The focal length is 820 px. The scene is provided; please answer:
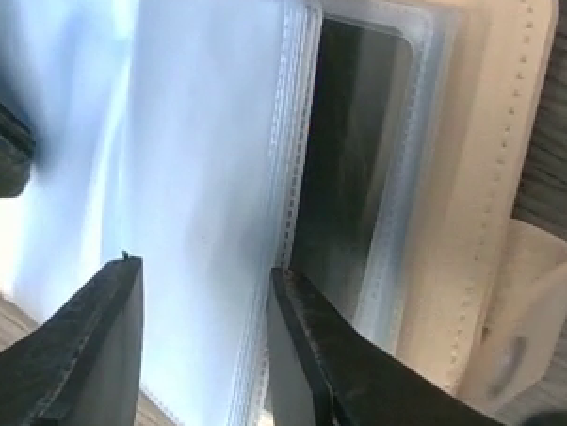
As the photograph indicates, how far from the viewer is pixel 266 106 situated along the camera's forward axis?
0.159 metres

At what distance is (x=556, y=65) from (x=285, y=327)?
0.236 ft

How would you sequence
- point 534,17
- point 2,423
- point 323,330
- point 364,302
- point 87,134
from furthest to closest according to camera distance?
1. point 87,134
2. point 364,302
3. point 534,17
4. point 323,330
5. point 2,423

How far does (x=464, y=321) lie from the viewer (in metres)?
0.160

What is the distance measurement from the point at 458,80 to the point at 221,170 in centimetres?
5.0

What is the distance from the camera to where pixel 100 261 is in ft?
0.637

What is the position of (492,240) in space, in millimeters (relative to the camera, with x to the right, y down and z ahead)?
(38, 5, 154)

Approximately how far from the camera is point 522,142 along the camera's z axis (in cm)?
14.9

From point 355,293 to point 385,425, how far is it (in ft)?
0.304

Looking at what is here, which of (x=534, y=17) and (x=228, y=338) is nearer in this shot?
(x=534, y=17)

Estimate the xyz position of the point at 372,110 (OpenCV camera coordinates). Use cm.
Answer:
(1.7, -2.0, 15.8)

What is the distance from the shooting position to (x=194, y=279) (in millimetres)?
176

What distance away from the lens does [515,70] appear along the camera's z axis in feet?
0.480

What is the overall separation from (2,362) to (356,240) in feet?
0.282

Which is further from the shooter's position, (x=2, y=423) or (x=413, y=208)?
(x=413, y=208)

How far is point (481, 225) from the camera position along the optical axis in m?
0.154

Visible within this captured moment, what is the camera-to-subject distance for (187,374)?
0.584 feet
